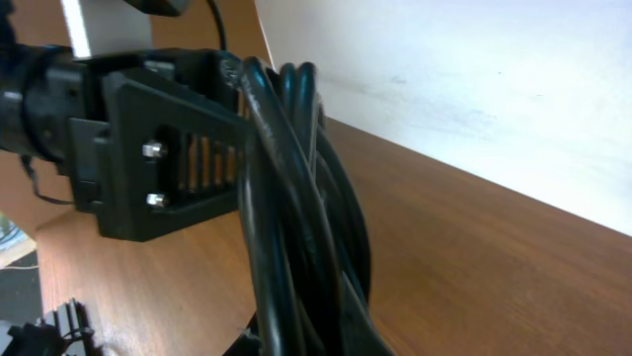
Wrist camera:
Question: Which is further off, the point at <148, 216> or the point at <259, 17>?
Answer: the point at <259, 17>

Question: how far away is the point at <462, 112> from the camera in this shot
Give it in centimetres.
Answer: 62.5 centimetres

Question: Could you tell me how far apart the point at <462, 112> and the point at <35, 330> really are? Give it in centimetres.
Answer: 74.1 centimetres

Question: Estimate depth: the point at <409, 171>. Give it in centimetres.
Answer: 72.7 centimetres

